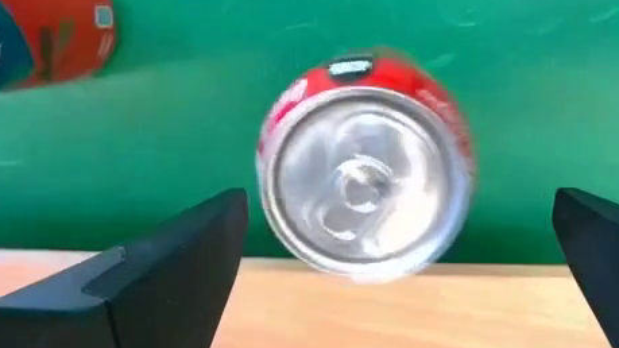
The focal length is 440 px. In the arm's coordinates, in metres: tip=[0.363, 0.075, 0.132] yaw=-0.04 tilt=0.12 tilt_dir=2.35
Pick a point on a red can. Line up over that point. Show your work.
Red can: at (363, 188)
Where the gripper would land: (413, 197)
Offset right in the picture ≈ -0.013 m
Offset up in the picture ≈ 0.002 m
Picture right, in the arm's axes = (cos(yaw), sin(yaw)) = (cos(-0.04), sin(-0.04)) = (0.999, -0.040)
Picture up, in the arm's axes = (-sin(yaw), cos(yaw)) = (0.040, 0.999)
Move = offset right × picture right + offset up × picture up = -0.013 × (0.999, -0.040) + 0.002 × (0.040, 0.999) = (-0.013, 0.003) m
New position = tip + move = (0.363, 0.075) + (-0.013, 0.003) = (0.350, 0.078) m
Distance to move = √((-0.013)² + 0.003²) = 0.013 m
Lined up before the move (within 0.02 m)? 0.013 < 0.02, so yes
